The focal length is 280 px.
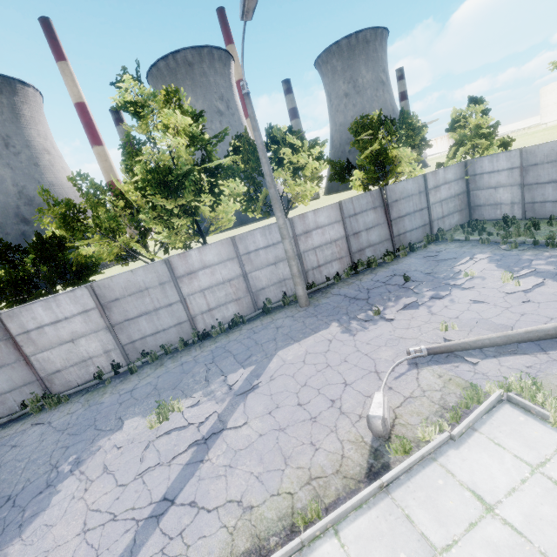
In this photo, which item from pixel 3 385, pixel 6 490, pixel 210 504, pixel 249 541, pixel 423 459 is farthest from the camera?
pixel 3 385

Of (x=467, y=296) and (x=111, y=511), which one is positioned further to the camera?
(x=467, y=296)

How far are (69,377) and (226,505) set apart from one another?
9.36m

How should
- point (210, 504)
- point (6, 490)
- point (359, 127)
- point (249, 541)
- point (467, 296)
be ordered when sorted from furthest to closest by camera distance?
point (359, 127) → point (467, 296) → point (6, 490) → point (210, 504) → point (249, 541)

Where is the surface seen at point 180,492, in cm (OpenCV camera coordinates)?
(-192, 419, 546)

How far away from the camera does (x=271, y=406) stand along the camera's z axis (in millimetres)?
7020

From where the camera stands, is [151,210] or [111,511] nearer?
[111,511]

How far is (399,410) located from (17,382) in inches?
513

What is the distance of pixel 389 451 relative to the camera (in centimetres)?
493

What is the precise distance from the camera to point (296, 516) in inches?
176

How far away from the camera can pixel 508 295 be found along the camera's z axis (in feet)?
28.5

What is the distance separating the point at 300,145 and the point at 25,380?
17.9 meters

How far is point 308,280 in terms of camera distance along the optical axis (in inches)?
557

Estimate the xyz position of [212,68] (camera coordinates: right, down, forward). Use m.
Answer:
(-16.80, -53.72, 71.19)

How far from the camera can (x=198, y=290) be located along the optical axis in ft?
40.0

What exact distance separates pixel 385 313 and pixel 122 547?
28.9 feet

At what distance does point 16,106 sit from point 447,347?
90.8 meters

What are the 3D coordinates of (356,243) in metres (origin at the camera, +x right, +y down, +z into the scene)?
(4.18, -1.89, 14.96)

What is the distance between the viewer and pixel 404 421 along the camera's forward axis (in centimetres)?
555

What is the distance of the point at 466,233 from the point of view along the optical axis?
15.3m

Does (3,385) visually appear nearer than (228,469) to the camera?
No

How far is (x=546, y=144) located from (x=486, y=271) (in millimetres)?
8100

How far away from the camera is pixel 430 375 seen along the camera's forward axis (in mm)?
6500
